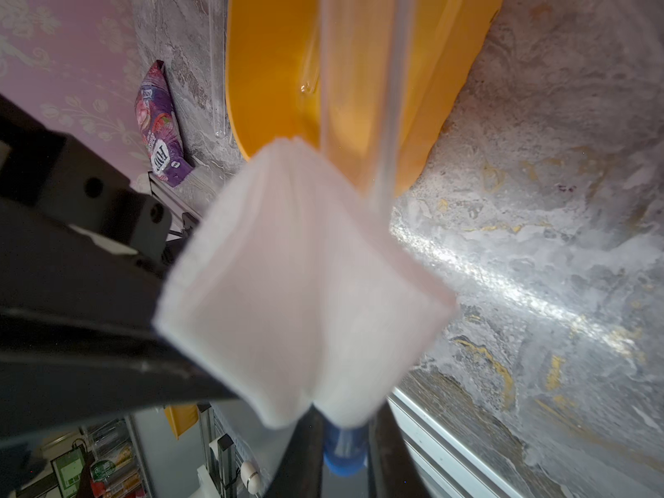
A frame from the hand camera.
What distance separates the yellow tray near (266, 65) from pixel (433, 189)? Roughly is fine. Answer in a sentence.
From the yellow tray near (266, 65) to pixel (433, 189) it is 16 cm.
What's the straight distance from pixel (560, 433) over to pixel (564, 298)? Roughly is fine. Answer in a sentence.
The direct distance between pixel (560, 433) and pixel (564, 298) works out to 8 cm.
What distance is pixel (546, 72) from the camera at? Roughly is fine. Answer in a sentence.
The z-distance from the camera to pixel (546, 72) is 13 cm.
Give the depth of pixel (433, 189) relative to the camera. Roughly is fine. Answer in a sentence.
The depth of pixel (433, 189) is 19 cm.
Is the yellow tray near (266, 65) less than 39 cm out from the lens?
yes
